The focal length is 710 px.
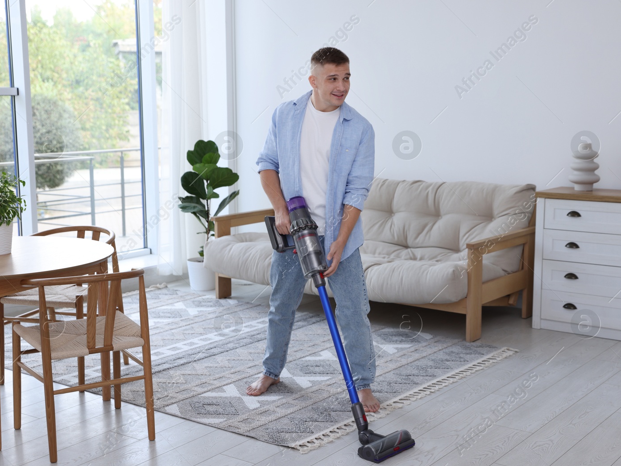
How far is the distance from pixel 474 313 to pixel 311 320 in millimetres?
937

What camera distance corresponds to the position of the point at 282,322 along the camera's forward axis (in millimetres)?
2803

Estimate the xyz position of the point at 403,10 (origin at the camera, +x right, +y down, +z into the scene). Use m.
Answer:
(0.61, -1.45, 4.61)

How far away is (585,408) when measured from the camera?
2.71 meters

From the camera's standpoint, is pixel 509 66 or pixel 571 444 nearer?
pixel 571 444

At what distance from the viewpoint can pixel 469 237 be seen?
4107 mm

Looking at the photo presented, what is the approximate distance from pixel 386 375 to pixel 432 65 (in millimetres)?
2252

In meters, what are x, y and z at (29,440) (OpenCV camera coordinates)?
(-0.98, 0.72, 2.47)

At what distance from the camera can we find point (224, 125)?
5.51 m

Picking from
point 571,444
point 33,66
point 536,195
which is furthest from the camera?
point 33,66

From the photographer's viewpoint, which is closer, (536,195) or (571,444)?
(571,444)

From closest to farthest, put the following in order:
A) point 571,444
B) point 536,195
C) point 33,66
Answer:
point 571,444, point 536,195, point 33,66

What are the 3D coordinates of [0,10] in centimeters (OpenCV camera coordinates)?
(-191, -136, 437)

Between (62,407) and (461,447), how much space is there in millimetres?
1540

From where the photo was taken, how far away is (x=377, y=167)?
4899mm

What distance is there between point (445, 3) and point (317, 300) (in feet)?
6.67

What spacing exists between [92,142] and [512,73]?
9.97 feet

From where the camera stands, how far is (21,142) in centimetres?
445

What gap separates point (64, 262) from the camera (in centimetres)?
248

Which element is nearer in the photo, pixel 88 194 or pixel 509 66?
pixel 509 66

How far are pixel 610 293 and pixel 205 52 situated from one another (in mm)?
3336

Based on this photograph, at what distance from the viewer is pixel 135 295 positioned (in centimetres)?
477

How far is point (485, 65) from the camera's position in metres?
4.31
